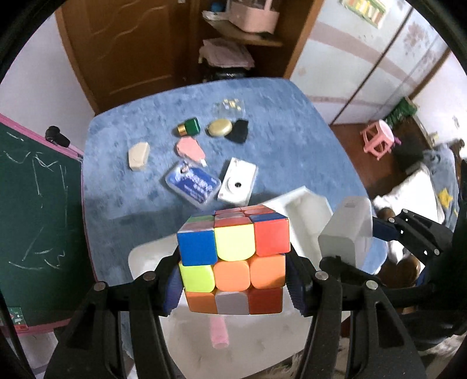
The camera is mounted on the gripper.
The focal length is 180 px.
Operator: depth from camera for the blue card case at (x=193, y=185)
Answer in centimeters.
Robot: 30.3 centimeters
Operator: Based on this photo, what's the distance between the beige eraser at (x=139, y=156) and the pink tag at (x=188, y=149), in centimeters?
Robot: 10.3 centimeters
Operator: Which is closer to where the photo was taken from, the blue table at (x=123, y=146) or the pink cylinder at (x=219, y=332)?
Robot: the pink cylinder
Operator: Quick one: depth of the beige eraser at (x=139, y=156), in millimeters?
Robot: 316 millimeters
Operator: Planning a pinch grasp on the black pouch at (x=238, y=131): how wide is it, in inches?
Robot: 1.5 inches
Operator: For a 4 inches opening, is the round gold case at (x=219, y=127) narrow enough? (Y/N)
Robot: Y
